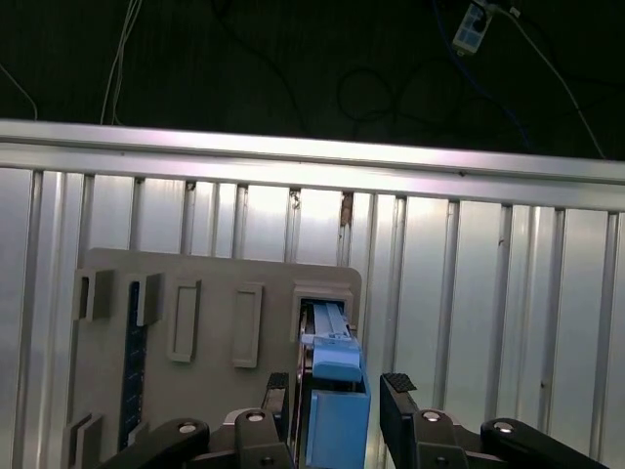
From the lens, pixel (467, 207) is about 29.2 cm away.
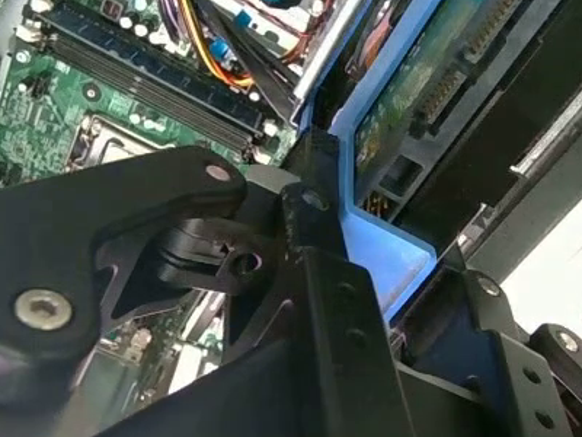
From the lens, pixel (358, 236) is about 13.0 cm away.
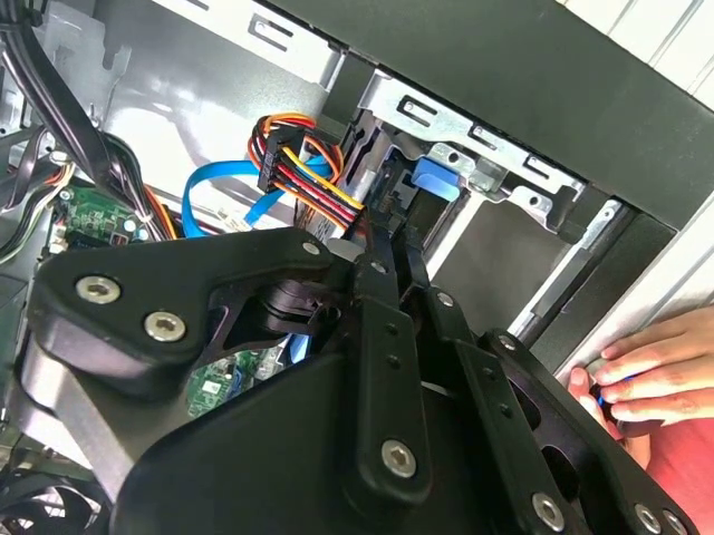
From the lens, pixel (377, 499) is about 6.1 cm away.
